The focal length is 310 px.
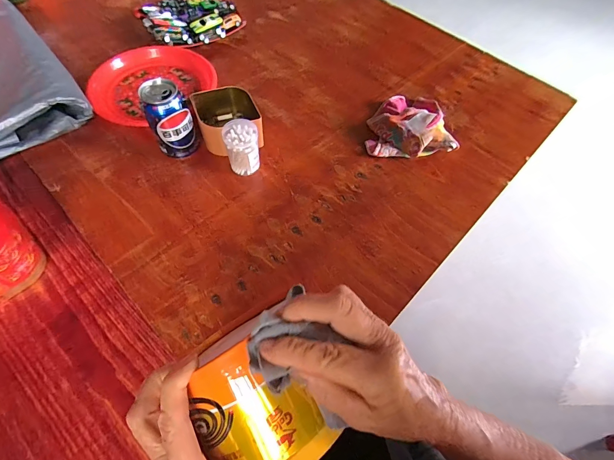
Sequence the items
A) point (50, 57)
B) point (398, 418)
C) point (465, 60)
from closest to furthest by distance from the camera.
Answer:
point (398, 418) < point (50, 57) < point (465, 60)

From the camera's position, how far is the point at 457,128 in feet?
1.968

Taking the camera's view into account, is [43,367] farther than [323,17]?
No

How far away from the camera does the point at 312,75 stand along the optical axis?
66.0 centimetres

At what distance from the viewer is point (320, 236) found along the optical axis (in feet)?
1.561

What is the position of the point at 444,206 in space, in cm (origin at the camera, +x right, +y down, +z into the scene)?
(22.8, -3.9, 51.7)

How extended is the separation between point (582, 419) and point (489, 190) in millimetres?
845

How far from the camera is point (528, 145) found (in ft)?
1.911

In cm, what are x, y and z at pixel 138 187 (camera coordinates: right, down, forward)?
(-26.8, -6.7, 49.5)

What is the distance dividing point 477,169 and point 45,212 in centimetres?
70.4

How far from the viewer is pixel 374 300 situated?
0.433 meters

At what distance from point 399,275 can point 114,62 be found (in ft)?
2.082

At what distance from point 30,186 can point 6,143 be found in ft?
0.257

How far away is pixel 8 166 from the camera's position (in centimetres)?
50.3

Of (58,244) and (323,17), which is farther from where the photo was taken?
(323,17)

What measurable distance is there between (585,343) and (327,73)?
116.6cm

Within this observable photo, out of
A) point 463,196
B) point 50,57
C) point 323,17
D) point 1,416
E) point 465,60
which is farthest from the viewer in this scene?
point 323,17

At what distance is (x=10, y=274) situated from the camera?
381 mm

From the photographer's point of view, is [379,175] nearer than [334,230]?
No

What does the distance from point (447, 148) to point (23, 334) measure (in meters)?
0.682

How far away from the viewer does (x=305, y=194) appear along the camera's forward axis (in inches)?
20.09

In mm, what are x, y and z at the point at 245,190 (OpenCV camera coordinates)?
(-100, -64, 509)

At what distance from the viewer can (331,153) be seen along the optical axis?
55.2cm
